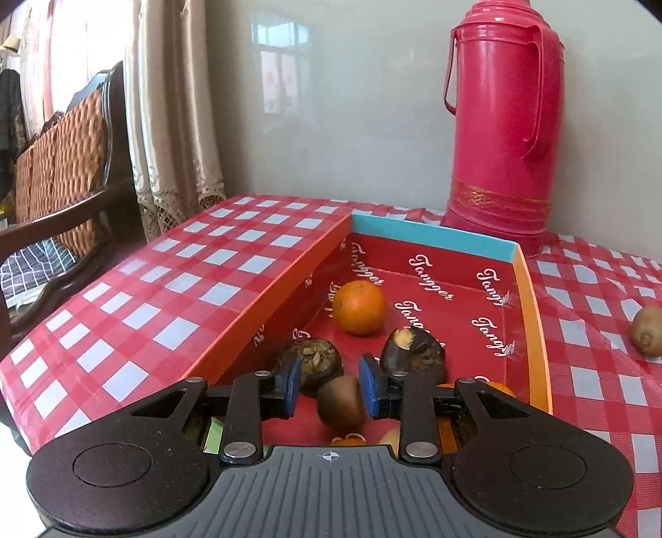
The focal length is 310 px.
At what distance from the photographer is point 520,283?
211 millimetres

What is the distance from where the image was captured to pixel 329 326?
24.6 centimetres

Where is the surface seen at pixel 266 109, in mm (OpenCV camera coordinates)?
(-125, -345, 524)

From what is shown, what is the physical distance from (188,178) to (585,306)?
0.695m

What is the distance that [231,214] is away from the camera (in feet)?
1.584

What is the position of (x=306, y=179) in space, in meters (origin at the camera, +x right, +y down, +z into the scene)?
(-0.046, -0.205, 0.569)

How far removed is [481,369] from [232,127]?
63.0 centimetres

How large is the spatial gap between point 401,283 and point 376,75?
0.366 m

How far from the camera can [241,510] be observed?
4.2 cm

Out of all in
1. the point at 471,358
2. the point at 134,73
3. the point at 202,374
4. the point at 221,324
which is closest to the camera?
the point at 202,374

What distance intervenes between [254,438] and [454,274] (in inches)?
10.27

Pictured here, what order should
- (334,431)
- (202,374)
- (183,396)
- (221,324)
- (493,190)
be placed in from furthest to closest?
(493,190) → (221,324) → (334,431) → (202,374) → (183,396)

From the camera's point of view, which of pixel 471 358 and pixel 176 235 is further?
pixel 176 235

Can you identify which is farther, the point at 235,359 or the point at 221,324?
the point at 221,324

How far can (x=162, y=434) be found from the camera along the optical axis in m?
0.060

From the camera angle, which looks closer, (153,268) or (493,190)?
(493,190)

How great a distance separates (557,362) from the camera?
19.4 cm

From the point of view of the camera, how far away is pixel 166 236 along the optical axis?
423mm

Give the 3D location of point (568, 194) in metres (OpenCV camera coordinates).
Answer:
(0.390, -0.150, 0.379)

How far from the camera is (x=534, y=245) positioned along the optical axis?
331 mm

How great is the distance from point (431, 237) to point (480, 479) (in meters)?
0.252

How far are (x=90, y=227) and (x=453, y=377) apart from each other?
82.0 cm

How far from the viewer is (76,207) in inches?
18.39
